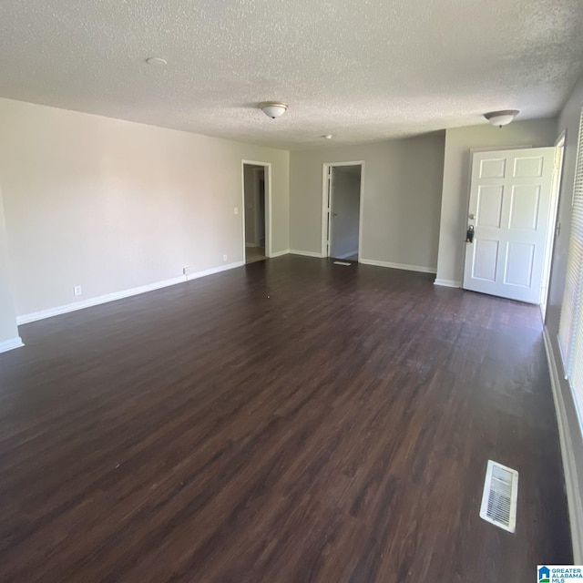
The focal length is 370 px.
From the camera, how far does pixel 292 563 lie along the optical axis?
1.54 m

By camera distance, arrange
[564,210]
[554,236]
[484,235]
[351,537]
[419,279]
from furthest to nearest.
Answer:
[419,279] > [484,235] > [554,236] > [564,210] > [351,537]

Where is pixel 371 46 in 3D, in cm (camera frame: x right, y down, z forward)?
(53, -164, 248)

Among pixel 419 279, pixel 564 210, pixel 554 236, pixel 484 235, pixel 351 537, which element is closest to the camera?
pixel 351 537

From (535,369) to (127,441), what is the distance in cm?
329

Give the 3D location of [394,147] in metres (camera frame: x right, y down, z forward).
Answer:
(1.92, -2.68, 6.89)

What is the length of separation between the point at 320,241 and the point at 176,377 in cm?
583

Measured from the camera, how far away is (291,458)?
84.6 inches

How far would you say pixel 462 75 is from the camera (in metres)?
3.12

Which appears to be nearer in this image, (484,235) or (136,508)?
(136,508)

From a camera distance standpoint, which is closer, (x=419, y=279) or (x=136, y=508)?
(x=136, y=508)

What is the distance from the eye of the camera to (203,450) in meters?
2.23

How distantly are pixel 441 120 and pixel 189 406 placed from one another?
471 cm

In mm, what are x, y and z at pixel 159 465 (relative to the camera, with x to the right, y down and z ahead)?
(-745, 987, 2102)

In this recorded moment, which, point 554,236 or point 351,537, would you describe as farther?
point 554,236

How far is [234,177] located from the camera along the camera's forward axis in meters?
7.08

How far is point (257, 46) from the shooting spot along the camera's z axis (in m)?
2.51

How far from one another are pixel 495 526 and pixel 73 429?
8.14 ft

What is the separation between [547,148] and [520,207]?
28.9 inches

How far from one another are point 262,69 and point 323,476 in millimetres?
2949

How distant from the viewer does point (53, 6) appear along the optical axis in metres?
1.99

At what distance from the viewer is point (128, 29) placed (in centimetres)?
226

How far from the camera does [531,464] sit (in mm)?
2113
